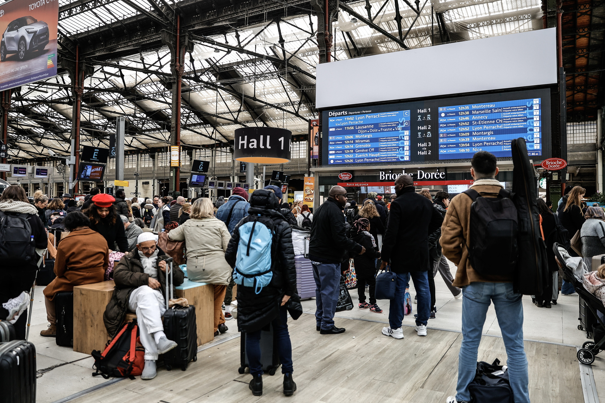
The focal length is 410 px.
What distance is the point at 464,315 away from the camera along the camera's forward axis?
2817mm

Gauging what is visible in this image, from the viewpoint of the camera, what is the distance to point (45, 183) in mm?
45765

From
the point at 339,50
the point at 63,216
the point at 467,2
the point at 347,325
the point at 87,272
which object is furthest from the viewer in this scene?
the point at 339,50

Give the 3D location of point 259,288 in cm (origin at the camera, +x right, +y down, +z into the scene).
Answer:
(-33, 67, 313)

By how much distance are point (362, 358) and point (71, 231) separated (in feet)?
10.6

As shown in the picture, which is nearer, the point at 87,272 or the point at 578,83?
the point at 87,272

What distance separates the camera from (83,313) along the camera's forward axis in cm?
404

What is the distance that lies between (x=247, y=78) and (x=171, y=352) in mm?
20322

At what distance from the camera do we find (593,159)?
24.1 m

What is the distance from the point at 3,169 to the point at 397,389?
1371cm

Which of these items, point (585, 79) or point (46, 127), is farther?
point (46, 127)

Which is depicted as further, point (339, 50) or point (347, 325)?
point (339, 50)

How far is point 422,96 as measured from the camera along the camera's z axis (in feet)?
35.9

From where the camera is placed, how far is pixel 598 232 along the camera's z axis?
18.4 feet

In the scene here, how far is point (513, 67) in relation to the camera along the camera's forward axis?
10029 mm

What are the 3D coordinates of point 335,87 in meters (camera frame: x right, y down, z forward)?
(0.98, -3.39, 12.18)

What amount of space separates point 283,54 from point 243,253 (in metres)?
19.6

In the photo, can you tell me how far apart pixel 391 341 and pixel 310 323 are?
1097 mm

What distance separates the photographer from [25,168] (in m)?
21.2

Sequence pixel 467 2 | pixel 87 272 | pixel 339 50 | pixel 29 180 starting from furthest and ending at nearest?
pixel 29 180
pixel 339 50
pixel 467 2
pixel 87 272

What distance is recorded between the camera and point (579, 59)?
21.1 m

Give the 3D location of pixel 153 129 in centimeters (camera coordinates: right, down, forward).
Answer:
(-1238, -599, 3403)

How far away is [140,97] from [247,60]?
28.2 feet
